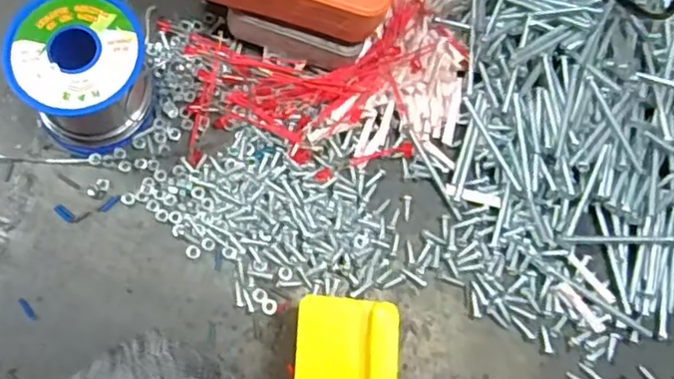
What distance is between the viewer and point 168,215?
0.33 meters

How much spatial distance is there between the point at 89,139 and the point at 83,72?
0.06 m

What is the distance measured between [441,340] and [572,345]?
6.5 cm

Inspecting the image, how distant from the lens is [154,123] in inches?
13.38

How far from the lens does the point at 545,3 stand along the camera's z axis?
36.6 centimetres

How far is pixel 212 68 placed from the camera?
34.8 cm

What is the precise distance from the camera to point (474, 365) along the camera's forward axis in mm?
347

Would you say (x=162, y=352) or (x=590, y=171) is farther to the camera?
(x=590, y=171)

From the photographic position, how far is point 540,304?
1.162 ft

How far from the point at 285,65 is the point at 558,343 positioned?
0.651 feet

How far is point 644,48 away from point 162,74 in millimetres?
270

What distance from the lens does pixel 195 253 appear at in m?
0.33

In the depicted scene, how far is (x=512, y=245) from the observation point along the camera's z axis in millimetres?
357

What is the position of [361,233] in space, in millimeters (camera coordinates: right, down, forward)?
(10, 22, 343)

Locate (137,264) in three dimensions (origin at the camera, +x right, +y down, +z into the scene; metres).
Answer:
(-0.104, 0.038, 0.322)

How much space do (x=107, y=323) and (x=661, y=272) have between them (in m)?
0.28

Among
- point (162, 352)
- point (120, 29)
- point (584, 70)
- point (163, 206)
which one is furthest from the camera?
point (584, 70)

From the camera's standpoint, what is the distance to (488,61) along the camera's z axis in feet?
1.21

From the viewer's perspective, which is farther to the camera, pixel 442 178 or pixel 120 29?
pixel 442 178

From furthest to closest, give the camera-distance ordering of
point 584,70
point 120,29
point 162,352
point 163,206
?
point 584,70
point 163,206
point 120,29
point 162,352

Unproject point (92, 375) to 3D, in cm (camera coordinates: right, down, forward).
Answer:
(-9.5, 7.1, 24.5)

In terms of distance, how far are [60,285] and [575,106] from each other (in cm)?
28.6

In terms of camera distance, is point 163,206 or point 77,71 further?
point 163,206
